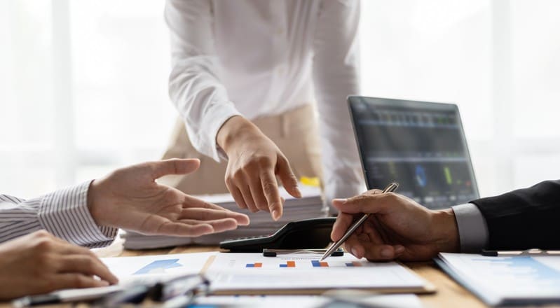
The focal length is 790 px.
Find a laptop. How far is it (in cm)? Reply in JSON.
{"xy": [413, 149], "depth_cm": 124.6}
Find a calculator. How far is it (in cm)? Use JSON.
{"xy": [287, 236], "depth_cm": 101.3}
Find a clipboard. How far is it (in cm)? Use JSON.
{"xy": [308, 274], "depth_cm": 84.9}
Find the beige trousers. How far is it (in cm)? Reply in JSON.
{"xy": [275, 128], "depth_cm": 165.2}
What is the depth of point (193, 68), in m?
1.321
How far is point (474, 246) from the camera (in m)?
0.961
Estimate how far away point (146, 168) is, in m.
0.996
